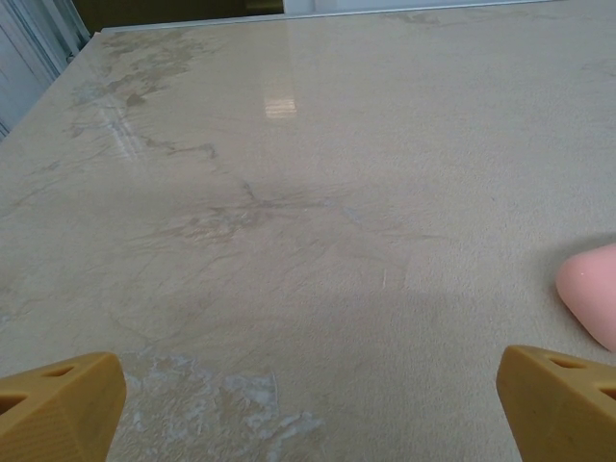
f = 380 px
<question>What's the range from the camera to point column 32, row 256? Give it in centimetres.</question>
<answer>Close to 20.7 cm.</answer>
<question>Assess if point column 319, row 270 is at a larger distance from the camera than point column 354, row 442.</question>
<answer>yes</answer>
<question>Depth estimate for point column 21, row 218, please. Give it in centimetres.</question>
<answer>It's roughly 22.7 cm from the lens.</answer>
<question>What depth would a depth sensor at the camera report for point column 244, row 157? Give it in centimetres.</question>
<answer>24.4 cm from the camera.</answer>
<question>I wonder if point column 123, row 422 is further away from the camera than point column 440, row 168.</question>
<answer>no</answer>
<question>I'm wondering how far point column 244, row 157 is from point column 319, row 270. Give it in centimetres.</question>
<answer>Somewhere around 10.1 cm.</answer>
